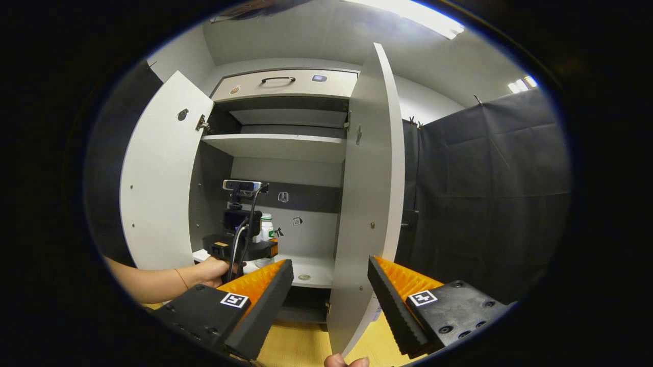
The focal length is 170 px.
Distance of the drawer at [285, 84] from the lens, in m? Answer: Roughly 0.420 m
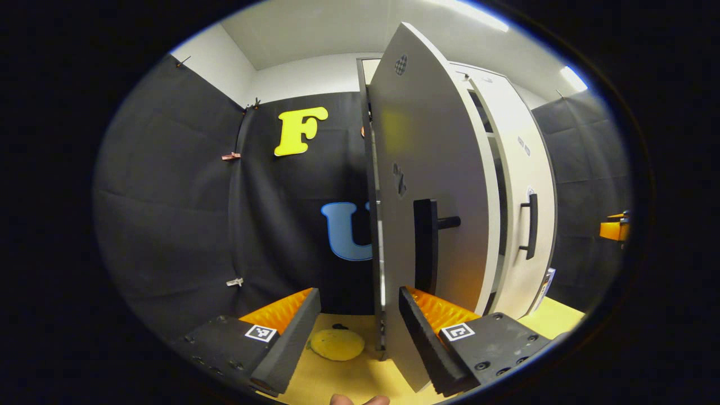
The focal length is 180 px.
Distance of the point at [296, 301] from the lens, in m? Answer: Roughly 0.115 m
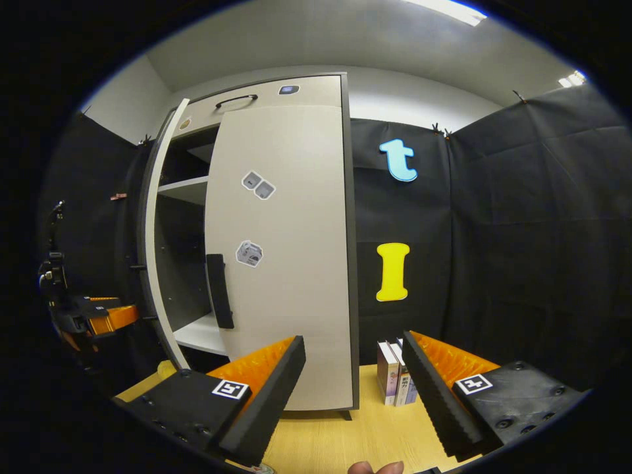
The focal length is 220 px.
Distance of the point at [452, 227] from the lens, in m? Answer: Roughly 1.042 m
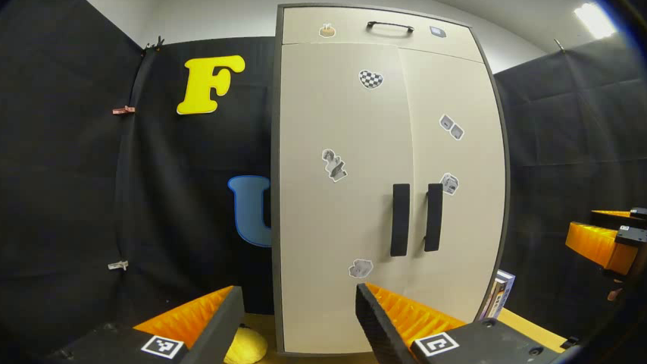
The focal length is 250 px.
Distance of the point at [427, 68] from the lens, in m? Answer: Roughly 0.466 m
